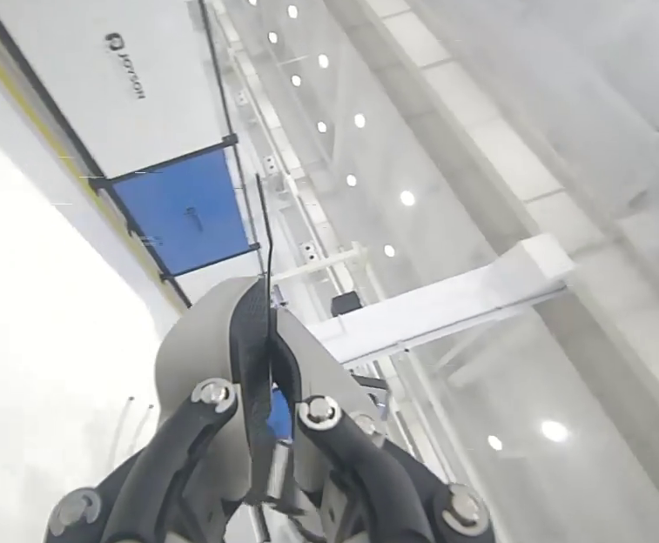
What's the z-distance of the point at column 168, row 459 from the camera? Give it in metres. 0.07 m
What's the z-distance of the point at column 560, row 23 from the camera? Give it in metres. 4.42 m
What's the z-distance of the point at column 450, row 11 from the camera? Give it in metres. 5.46 m
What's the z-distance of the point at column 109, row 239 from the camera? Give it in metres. 2.49 m
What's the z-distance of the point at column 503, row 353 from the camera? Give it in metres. 5.20 m
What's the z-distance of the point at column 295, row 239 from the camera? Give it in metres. 6.91 m
